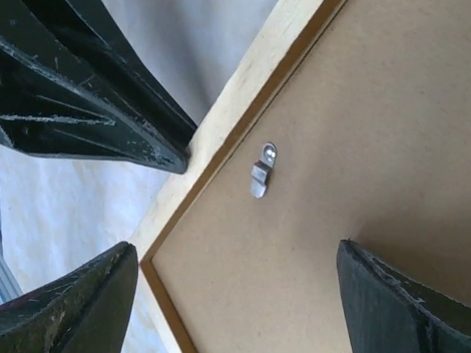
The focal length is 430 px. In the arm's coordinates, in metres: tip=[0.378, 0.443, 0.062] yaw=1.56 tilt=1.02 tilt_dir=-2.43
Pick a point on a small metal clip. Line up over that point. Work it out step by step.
Small metal clip: pixel (262, 170)
Going straight down, the gripper lands at: (292, 233)
Error right in the image ~ -0.014 m
Error up in the image ~ 0.024 m
Image right, in the arm's axes = (cos(yaw), sin(yaw)) = (cos(1.56), sin(1.56)) = (0.011, 1.000)
Image up, in the arm's axes = (-sin(yaw), cos(yaw)) = (-1.000, 0.011)
Move = error right * image right + error up * image up = -0.014 * (0.011, 1.000) + 0.024 * (-1.000, 0.011) = (-0.024, -0.014) m
Goal = tip + move = (0.378, 0.443) + (-0.024, -0.014) = (0.354, 0.429) m
Length of the move = sqrt((-0.024)**2 + (-0.014)**2) = 0.028 m
Lined up before moving (within 0.02 m)? 0.028 >= 0.02, so no
